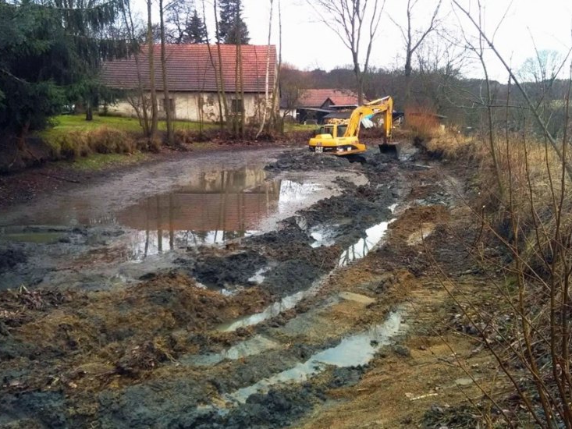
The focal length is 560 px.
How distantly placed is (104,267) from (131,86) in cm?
3202

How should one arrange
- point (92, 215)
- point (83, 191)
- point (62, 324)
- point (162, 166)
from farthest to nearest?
point (162, 166)
point (83, 191)
point (92, 215)
point (62, 324)

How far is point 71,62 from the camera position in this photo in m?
17.8

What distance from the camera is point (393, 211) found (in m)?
15.5

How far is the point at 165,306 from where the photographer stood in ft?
24.0

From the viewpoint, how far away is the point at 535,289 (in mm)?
6310

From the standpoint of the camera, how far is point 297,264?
9740 millimetres

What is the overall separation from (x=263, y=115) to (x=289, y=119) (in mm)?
10558

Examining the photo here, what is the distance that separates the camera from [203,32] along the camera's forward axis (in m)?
51.0

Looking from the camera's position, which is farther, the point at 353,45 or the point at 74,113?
the point at 353,45

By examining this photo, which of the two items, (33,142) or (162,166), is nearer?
(33,142)

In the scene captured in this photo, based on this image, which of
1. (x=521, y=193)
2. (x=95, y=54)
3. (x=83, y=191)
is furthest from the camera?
(x=95, y=54)

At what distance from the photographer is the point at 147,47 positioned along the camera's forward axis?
38.8 metres

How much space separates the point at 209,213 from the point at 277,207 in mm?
1944

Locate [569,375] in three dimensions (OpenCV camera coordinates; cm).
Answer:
(127, 72, 247)

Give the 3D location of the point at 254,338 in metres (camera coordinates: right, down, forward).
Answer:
(-0.39, 1.53, 6.86)

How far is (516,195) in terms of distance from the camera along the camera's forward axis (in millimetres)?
9478

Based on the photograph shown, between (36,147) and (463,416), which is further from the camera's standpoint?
(36,147)

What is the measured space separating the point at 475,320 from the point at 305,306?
236cm

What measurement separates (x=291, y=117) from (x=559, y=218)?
50483mm

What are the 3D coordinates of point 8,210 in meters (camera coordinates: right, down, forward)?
(-6.83, -0.09, 13.79)

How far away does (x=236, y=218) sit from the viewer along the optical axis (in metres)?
14.0

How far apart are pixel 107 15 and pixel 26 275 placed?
44.2 ft
